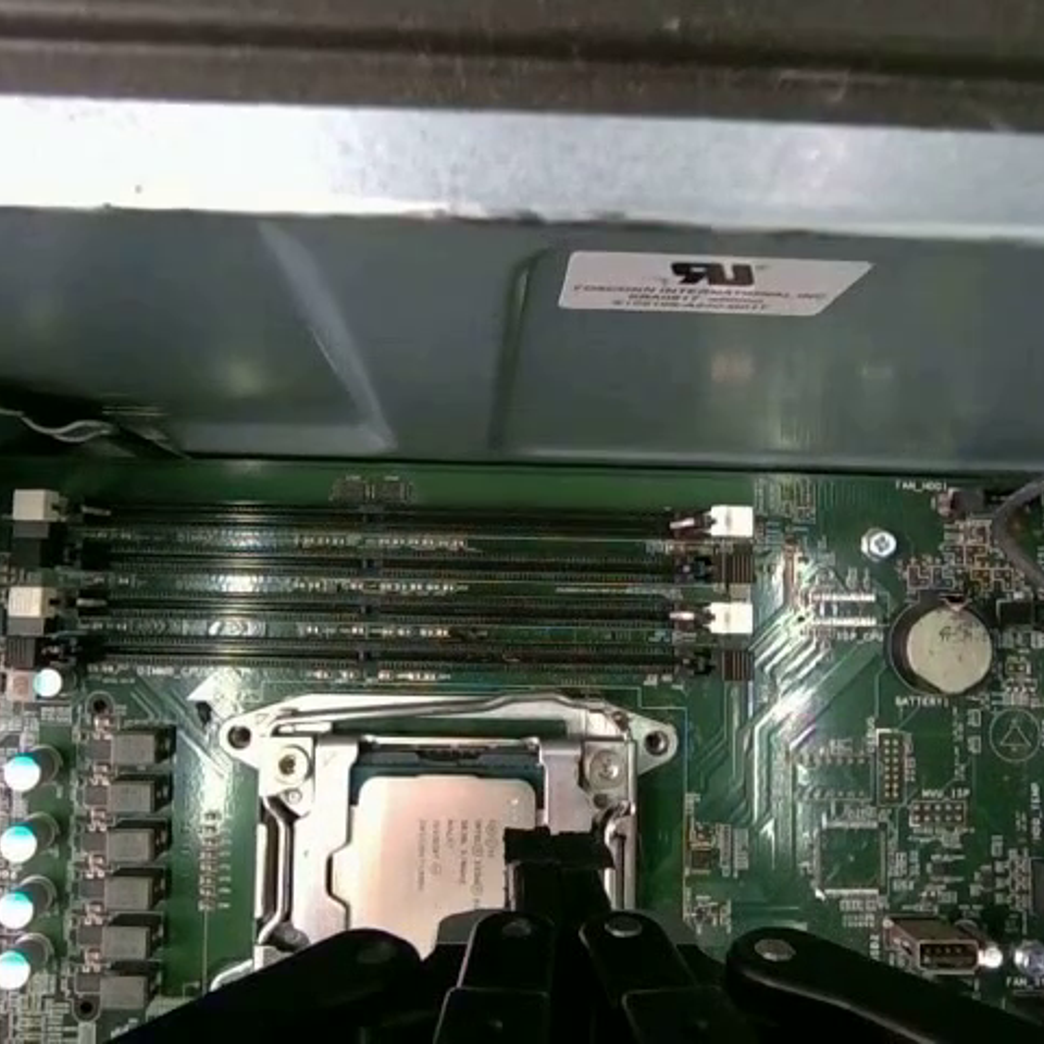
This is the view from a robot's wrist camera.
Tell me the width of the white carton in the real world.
No white carton visible
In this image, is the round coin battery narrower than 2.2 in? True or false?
True
